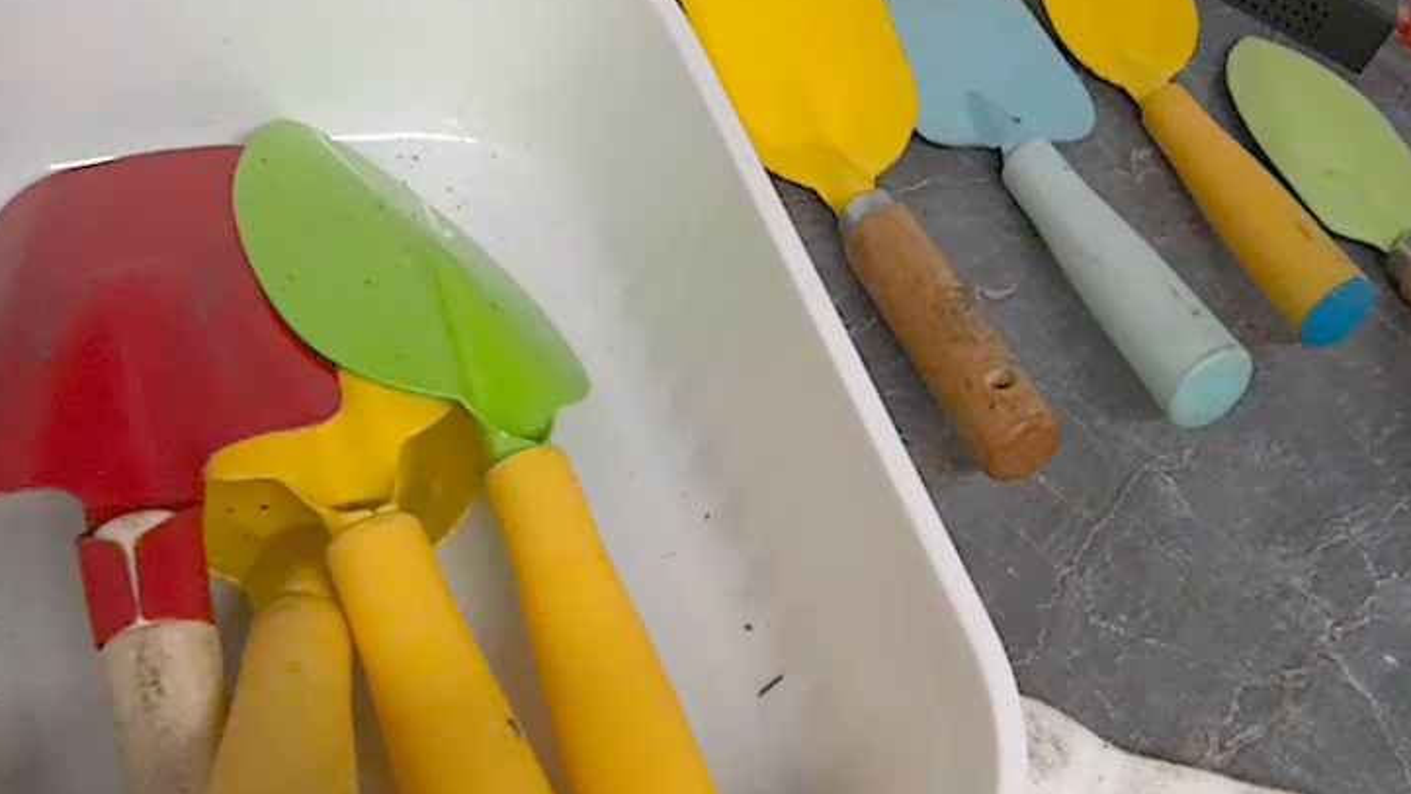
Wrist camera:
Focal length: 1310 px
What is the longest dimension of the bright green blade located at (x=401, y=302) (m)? It's 0.084 m long.
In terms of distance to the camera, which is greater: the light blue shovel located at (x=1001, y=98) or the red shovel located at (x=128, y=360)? That would be the light blue shovel.
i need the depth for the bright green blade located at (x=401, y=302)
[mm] Maybe 257 mm.
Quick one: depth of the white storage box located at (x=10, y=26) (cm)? Roughly 25.6 cm.
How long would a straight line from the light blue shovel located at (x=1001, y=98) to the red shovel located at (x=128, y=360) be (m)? About 0.264 m apart.
